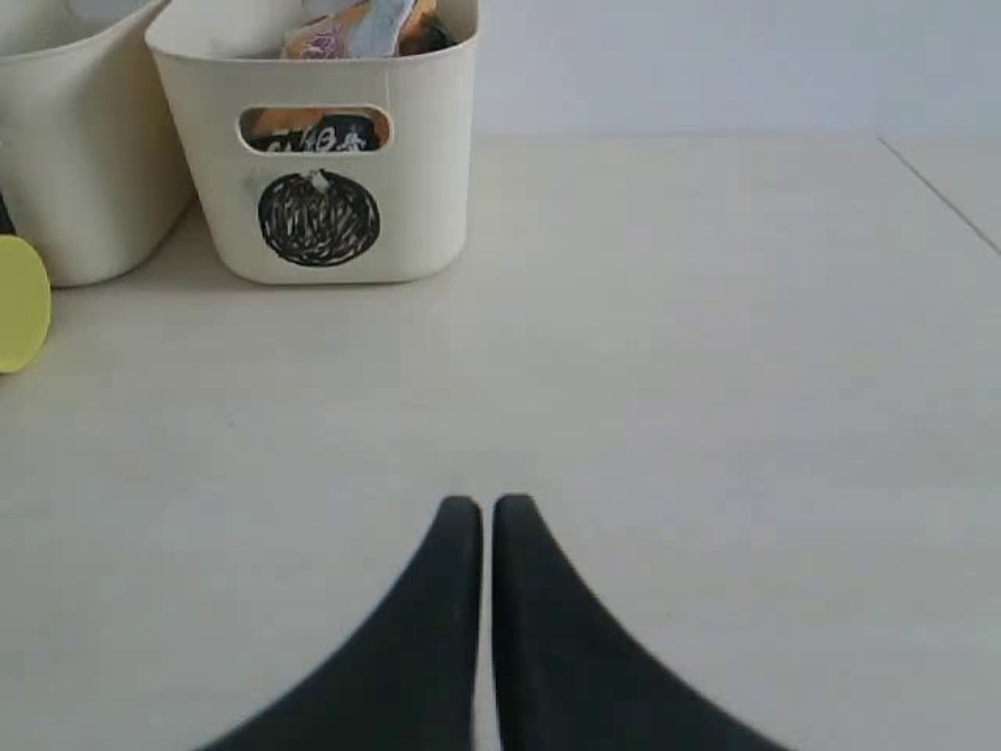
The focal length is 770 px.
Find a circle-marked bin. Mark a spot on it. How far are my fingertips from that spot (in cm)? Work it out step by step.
Where the fingertips would meet: pixel (494, 548), depth ~ 12.0 cm
Circle-marked bin: pixel (352, 218), depth ~ 44.1 cm
Ahead = object depth - fingertip depth = 44.1 - 12.0 = 32.1 cm
Right of the fingertips ~ -8.3 cm
Down from the fingertips ~ -10.4 cm
Distance = sqrt(ahead**2 + right**2 + down**2) = sqrt(32.1**2 + (-8.3)**2 + (-10.4)**2) = 34.7 cm
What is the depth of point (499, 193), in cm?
58.2
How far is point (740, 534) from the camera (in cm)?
33.0
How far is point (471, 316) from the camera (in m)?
0.456
